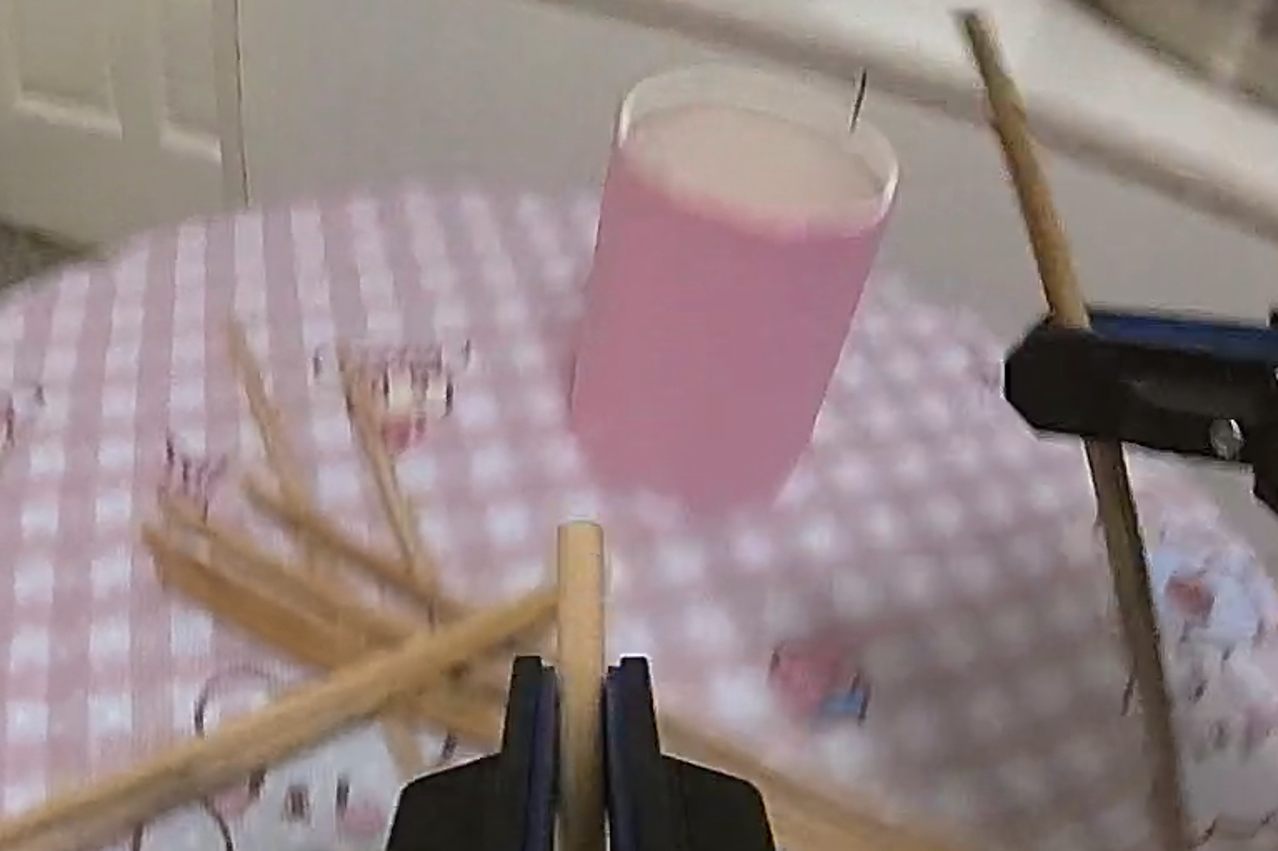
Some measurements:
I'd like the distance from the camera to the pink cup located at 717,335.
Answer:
~275 mm
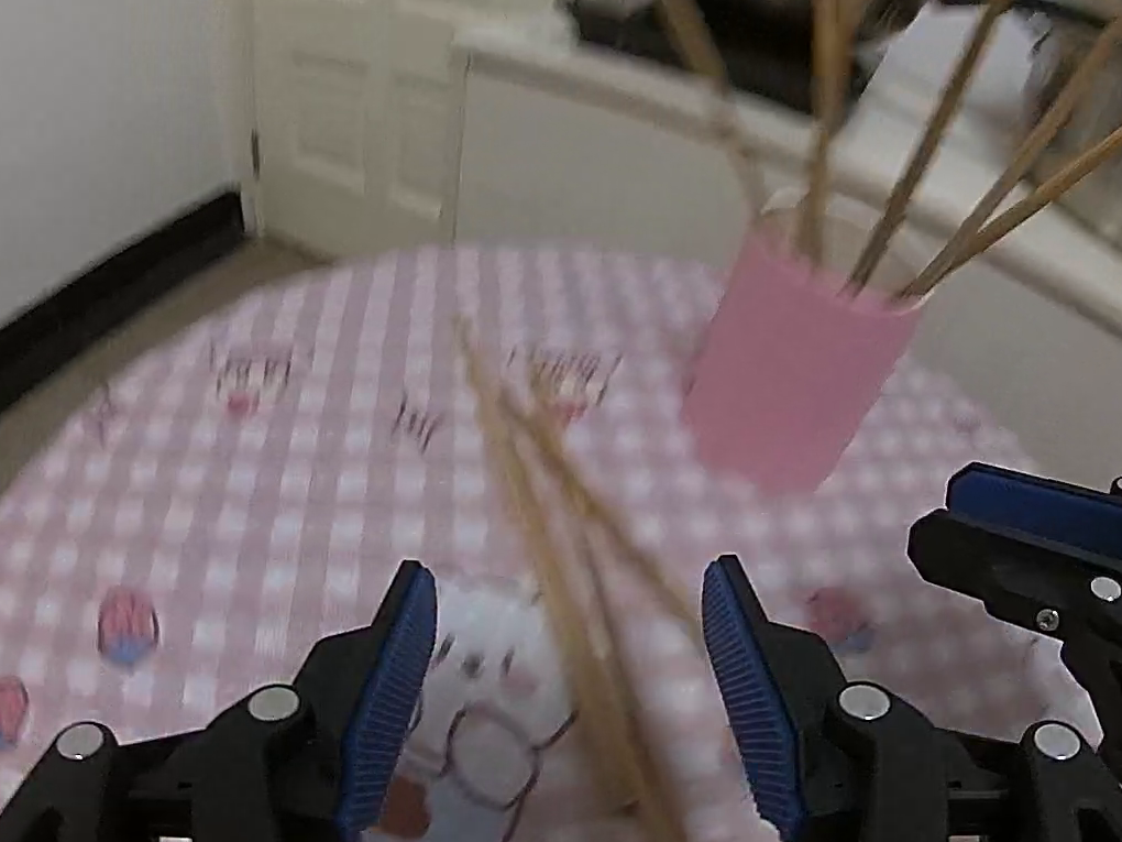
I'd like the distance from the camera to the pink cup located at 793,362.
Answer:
~251 mm
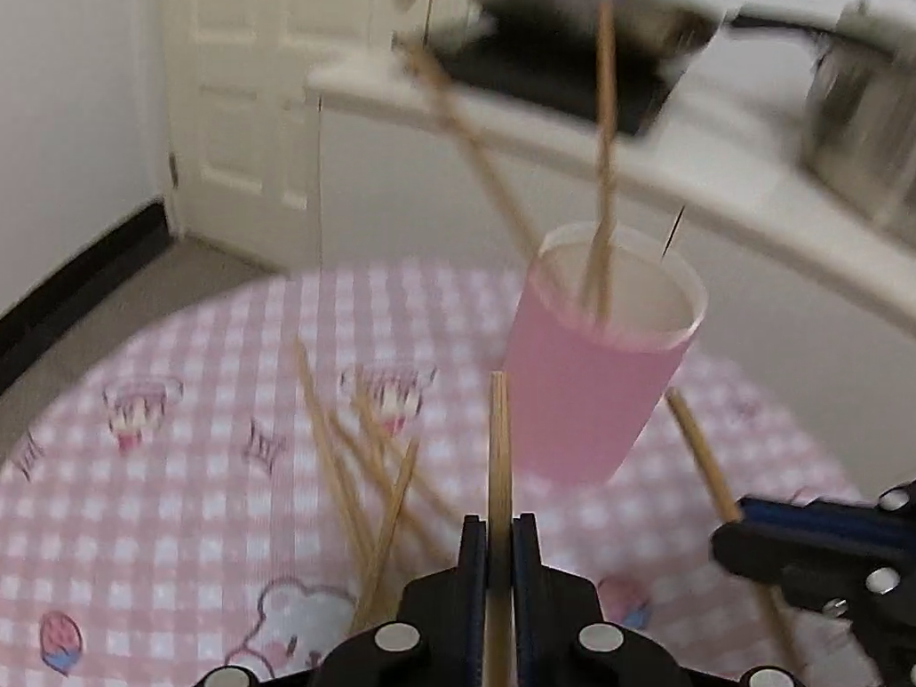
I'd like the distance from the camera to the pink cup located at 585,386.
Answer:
~230 mm
